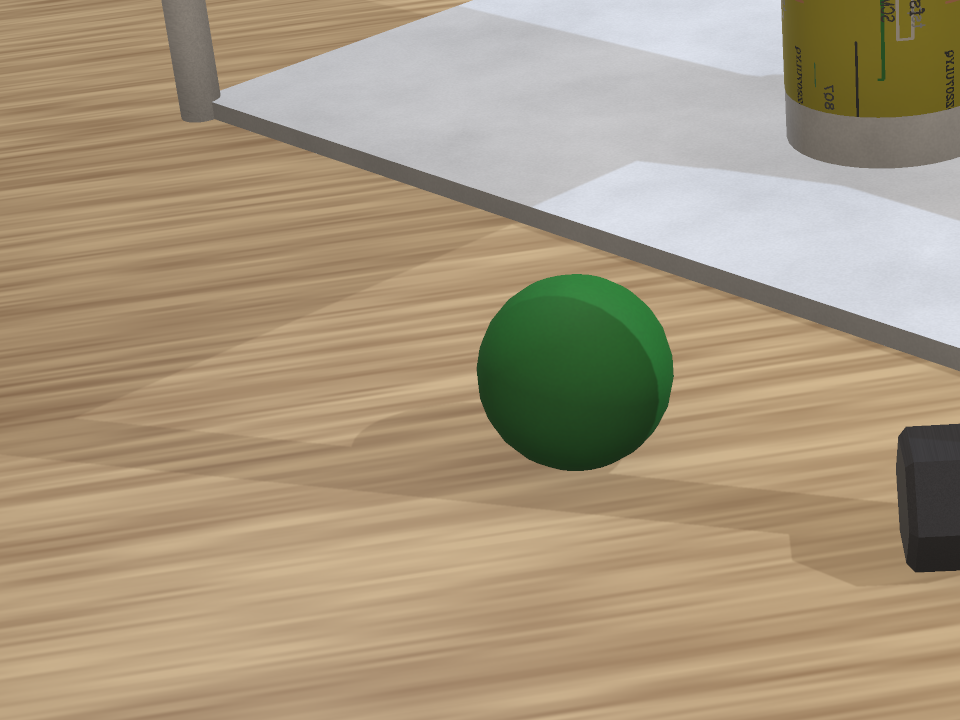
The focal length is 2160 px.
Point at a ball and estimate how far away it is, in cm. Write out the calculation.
Location: (575, 372)
Edge pixels: (505, 303), (644, 441)
Span in the image = sqrt((644 - 505)^2 + (441 - 303)^2) = 196 px
True span ≈ 4.2 cm
Depth = focal length * true span / span in the image = 2160 * 4.2 / 196 = 46.3 cm
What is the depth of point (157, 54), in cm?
77.8
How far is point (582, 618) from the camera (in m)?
0.422
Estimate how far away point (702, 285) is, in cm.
55.5
